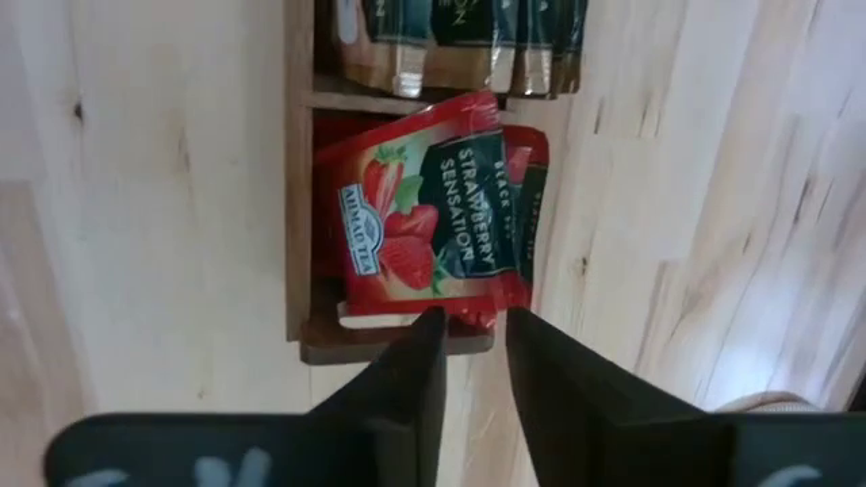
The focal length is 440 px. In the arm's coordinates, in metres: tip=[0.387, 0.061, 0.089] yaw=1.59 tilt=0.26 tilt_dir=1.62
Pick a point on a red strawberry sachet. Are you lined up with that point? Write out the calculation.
Red strawberry sachet: at (416, 184)
Where the gripper would land: (447, 278)
Offset right in the image ≈ -0.007 m
Offset up in the image ≈ 0.028 m
Image right, in the arm's axes = (cos(yaw), sin(yaw)) = (cos(1.59), sin(1.59)) = (-0.019, 1.000)
Image up, in the arm's axes = (-sin(yaw), cos(yaw)) = (-1.000, -0.019)
Move = offset right × image right + offset up × image up = -0.007 × (-0.019, 1.000) + 0.028 × (-1.000, -0.019) = (-0.028, -0.008) m
Goal = tip + move = (0.387, 0.061) + (-0.028, -0.008) = (0.359, 0.053) m
Length of the move = √((-0.028)² + (-0.008)²) = 0.029 m
Lined up (within 0.02 m)? 0.029 ≥ 0.02, so no
